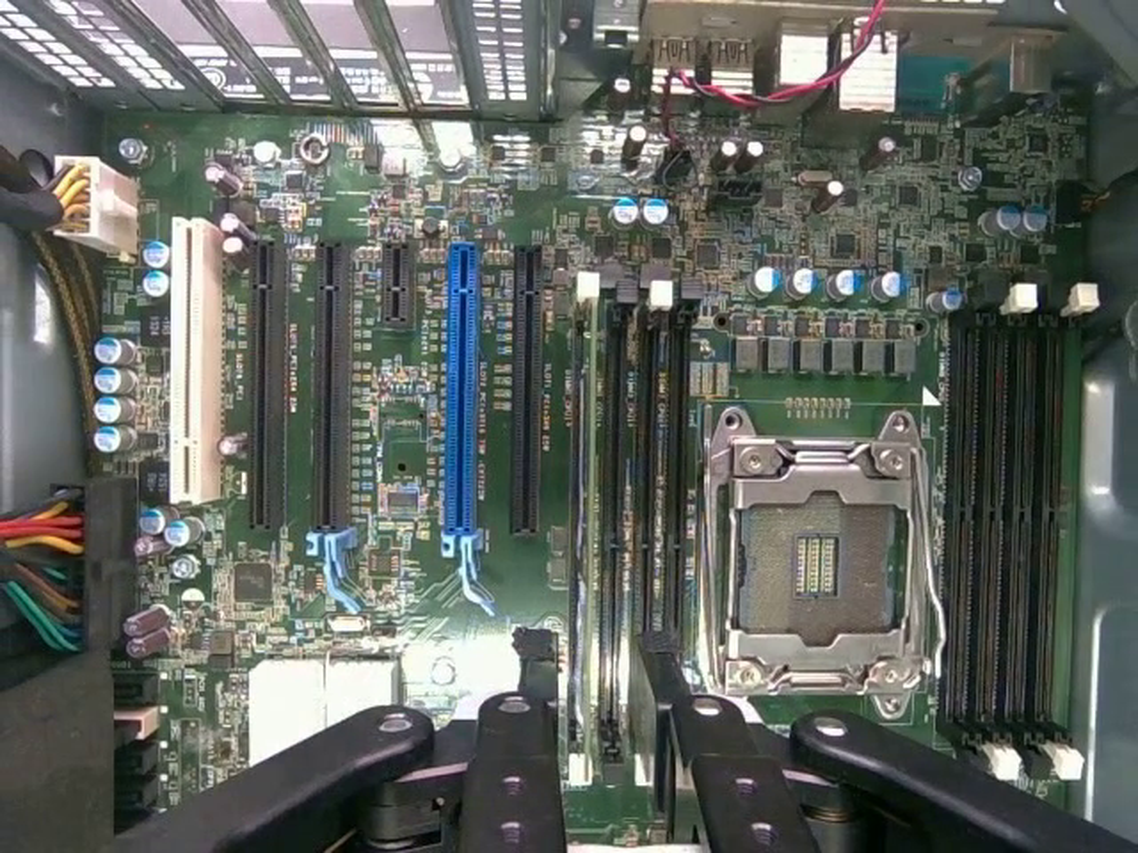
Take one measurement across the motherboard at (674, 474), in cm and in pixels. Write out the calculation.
True size ≈ 30.6 cm
Edges: (140, 482), (1077, 469)
Apparent size = sqrt((1077 - 140)^2 + (482 - 469)^2) = 937 px
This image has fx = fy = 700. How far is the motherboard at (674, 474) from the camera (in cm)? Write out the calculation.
Depth = focal length * true size / apparent size = 700 * 30.6 / 937 = 22.9 cm
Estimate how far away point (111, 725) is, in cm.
19.9
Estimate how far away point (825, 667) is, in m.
0.226
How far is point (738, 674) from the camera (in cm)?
22.4
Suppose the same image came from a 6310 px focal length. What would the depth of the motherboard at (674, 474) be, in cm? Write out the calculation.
Depth = focal length * true size / apparent size = 6310 * 30.6 / 937 = 206.1 cm
